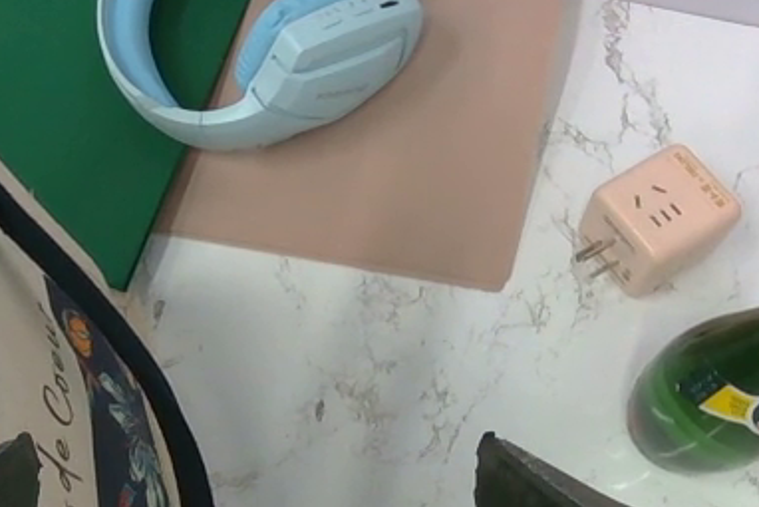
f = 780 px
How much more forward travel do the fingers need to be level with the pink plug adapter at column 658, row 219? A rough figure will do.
24 cm

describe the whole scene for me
A white marbled surface seen from above, with light blue headphones resting across a green item and a pinkish-tan mat at the top. A pink plug adapter and a green bottle lying on its side are on the right. On the left is a cream item with black trim, cursive lettering and a dark patterned strip, and dark gripper tips show at the bottom edge.

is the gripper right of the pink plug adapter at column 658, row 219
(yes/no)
no

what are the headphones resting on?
They're lying across the pinkish-tan mat and the green item beside it.

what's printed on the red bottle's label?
bottle is green, not red

